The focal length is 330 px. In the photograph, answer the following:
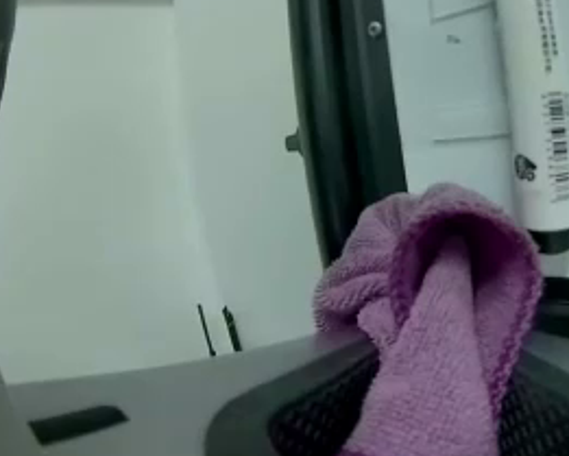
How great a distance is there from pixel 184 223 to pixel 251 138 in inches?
11.07

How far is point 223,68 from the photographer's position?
833mm

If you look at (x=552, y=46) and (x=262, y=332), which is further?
(x=262, y=332)

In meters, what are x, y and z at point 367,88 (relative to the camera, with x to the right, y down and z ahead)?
(0.028, -0.051, 0.111)

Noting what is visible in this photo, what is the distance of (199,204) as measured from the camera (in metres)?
0.913

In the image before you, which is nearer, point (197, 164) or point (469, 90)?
point (469, 90)

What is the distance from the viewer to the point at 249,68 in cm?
85.7

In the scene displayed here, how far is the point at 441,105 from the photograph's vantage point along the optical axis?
9.7 centimetres

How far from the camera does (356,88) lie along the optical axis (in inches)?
4.49

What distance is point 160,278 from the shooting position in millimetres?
911

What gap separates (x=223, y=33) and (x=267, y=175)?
39.0cm

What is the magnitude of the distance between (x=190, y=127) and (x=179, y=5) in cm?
31.2

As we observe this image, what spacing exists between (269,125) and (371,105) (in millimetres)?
837

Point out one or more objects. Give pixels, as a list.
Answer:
- cloth [439,345]
- marker [517,7]

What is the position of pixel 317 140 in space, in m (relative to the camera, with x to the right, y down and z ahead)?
(0.011, -0.033, 0.127)

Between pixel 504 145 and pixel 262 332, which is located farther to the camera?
pixel 262 332

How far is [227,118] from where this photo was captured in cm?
87.0

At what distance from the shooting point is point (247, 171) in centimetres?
91.7
